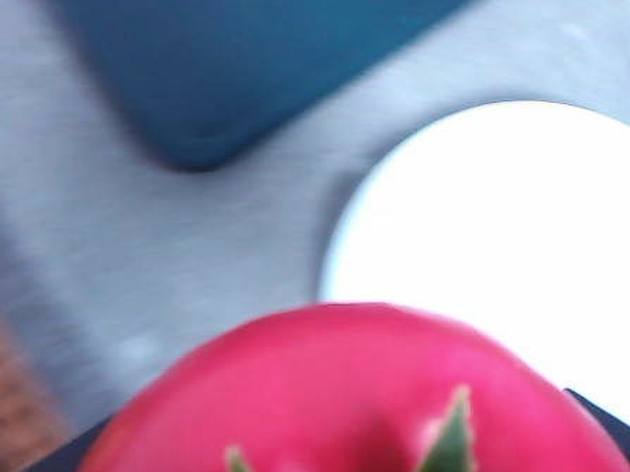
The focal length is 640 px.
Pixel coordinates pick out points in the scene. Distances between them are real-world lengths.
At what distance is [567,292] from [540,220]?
1.41 inches

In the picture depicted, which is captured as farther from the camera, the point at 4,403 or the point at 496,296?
the point at 496,296

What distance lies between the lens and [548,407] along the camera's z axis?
80 mm

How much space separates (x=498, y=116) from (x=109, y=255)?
0.18 meters

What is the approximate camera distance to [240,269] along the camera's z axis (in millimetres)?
291

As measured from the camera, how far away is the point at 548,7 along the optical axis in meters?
0.32

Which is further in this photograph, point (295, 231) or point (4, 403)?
point (295, 231)

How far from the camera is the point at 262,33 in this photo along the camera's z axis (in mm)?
307

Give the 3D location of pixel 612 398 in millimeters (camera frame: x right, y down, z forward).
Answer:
(136, 74, 284)

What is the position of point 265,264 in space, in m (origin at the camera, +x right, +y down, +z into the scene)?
(-0.022, 0.013, 0.292)

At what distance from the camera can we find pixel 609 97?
1.018ft

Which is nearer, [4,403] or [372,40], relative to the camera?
[4,403]

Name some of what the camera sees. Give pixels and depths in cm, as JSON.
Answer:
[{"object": "tomato", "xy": [350, 460], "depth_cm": 7.4}, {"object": "white plate", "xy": [547, 257], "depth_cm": 29.3}]

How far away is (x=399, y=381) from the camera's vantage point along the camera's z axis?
0.08m

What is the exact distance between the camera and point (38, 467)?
96 millimetres

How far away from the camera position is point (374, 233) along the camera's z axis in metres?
0.29

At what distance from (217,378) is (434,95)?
9.88 inches

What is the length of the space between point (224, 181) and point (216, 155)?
0.01m
